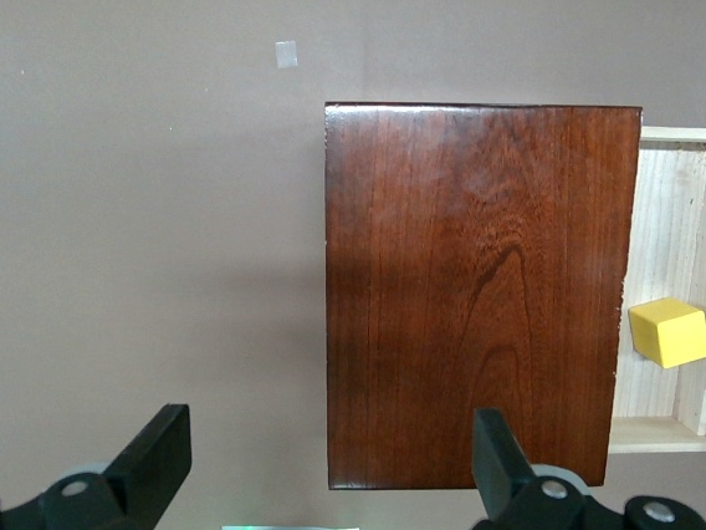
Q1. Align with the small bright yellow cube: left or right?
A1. right

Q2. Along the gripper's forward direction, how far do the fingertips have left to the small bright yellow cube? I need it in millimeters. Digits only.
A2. 298

